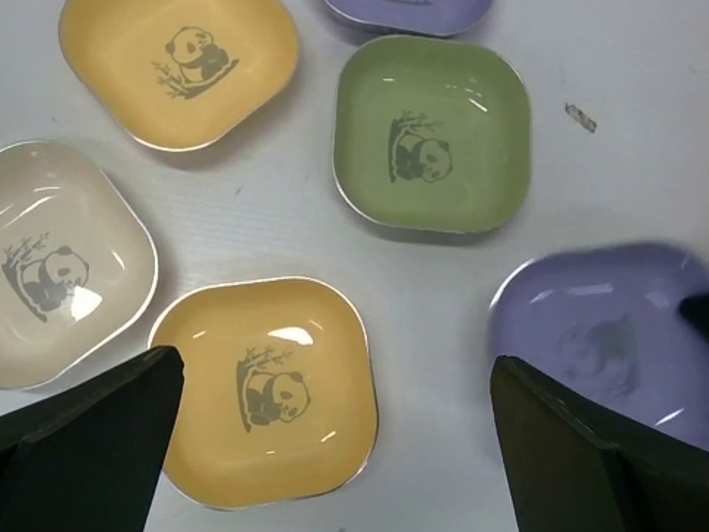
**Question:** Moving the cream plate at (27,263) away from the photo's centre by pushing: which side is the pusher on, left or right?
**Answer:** Right

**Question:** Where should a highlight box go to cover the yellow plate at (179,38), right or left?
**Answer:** Left

